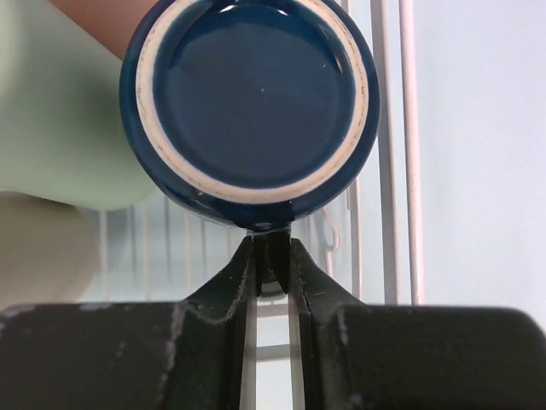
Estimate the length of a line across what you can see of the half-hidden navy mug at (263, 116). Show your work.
True size ≈ 8.2 cm
Endpoints: (122, 116), (378, 116)
Apparent size = 378 - 122 = 256 px
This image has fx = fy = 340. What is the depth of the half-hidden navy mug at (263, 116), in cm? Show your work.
Depth = focal length · true size / apparent size = 340 · 8.2 / 256 = 10.9 cm
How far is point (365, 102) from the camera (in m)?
0.11
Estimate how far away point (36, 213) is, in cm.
16.2
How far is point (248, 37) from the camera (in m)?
0.11
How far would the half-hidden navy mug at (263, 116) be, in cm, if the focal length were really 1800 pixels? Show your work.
Depth = focal length · true size / apparent size = 1800 · 8.2 / 256 = 57.7 cm
